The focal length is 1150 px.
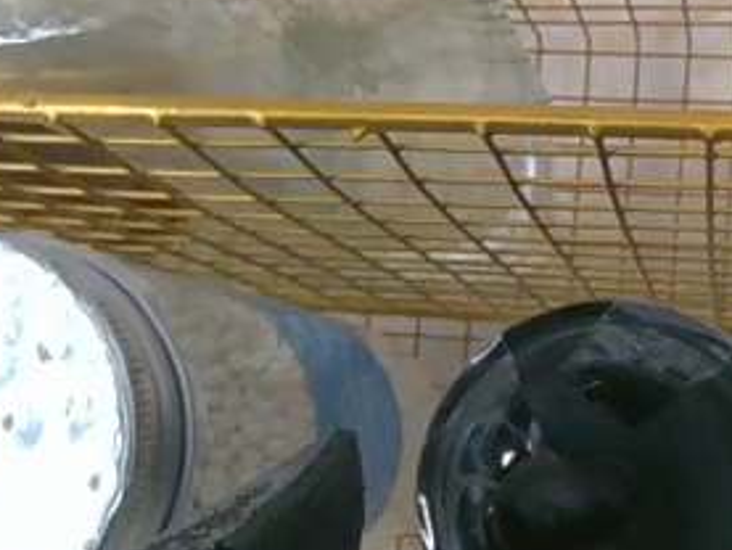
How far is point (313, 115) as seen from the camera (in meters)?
0.139

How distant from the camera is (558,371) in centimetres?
17.5

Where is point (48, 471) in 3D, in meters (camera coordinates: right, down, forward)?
(-0.039, 0.025, 0.158)

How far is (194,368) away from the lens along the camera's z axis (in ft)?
0.567

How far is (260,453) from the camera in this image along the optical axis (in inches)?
7.32

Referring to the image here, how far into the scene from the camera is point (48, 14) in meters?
0.142

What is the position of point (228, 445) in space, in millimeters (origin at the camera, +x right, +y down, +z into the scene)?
(-19, 25, 177)

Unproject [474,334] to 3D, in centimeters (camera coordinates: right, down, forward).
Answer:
(3.1, 1.7, 32.2)

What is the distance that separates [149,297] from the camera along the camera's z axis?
174 mm

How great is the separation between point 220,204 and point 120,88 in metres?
0.037

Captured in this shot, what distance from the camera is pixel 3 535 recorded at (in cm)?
15.9

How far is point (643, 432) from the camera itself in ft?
0.550

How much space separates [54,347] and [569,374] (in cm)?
7.1

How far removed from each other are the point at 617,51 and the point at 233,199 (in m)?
0.185

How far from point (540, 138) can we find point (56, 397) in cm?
7.0

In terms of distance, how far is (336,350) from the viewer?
0.795 feet
